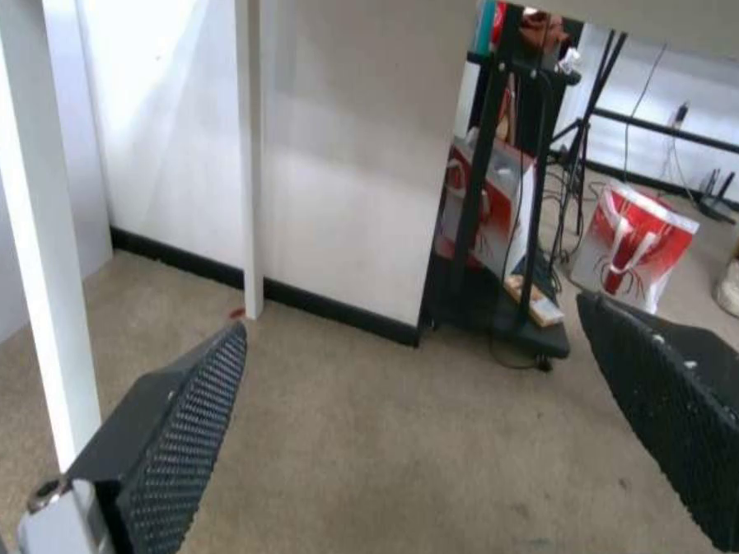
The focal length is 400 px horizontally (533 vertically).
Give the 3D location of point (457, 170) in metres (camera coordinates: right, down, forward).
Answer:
(0.243, -0.217, 1.096)

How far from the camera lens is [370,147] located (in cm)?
91.2

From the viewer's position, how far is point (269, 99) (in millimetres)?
917

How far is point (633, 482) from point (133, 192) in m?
1.354

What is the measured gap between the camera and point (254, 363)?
0.934 m

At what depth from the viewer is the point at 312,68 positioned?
0.874 metres

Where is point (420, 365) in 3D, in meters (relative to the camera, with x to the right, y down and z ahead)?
(0.134, 0.174, 1.028)

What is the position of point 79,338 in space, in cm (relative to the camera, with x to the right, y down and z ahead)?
(-36.3, 5.8, 50.0)

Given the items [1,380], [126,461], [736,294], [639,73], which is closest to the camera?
[126,461]

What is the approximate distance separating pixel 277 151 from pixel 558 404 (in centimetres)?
85.4

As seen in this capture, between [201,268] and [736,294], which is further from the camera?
[736,294]

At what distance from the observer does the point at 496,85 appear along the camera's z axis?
3.026 feet

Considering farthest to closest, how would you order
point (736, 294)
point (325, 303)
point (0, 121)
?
point (736, 294)
point (325, 303)
point (0, 121)

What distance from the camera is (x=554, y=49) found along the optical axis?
3.026 feet

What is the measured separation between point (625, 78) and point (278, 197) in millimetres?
2533

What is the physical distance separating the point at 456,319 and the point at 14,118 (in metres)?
0.934

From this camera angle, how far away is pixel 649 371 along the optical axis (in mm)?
85

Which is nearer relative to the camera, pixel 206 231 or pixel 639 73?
pixel 206 231

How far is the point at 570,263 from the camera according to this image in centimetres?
161.8

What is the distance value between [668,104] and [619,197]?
168.8 centimetres

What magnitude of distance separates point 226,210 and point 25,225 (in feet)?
2.086

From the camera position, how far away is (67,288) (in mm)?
472

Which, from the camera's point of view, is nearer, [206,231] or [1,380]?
[1,380]
